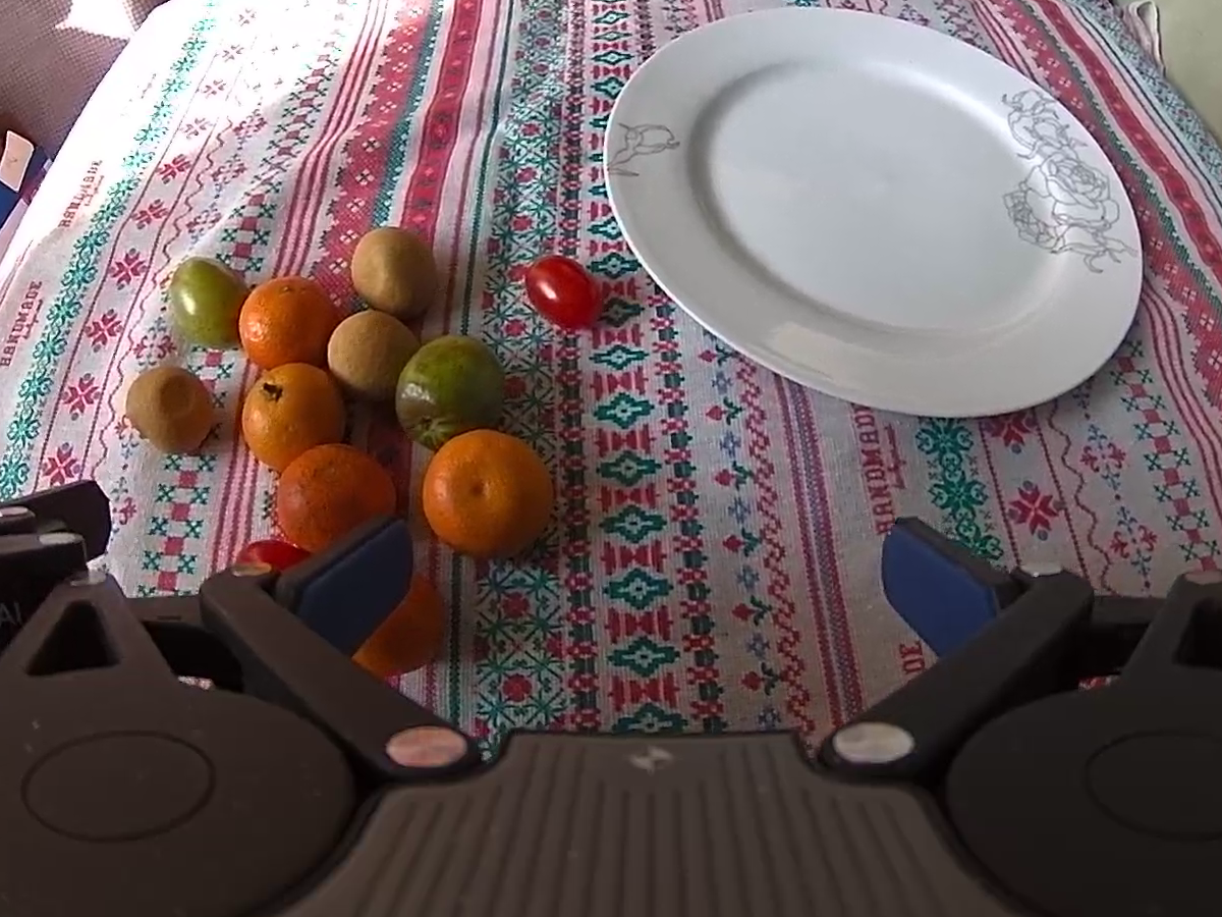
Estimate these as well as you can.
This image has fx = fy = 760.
### Which way would a fan aimed from the tomato at pixel (x=565, y=292) at the small orange fruit at pixel (x=333, y=486) push the air, right or left as seen by the camera?
left

### Does the small orange fruit at pixel (x=333, y=486) appear somewhere other than right of the photo's centre?
yes

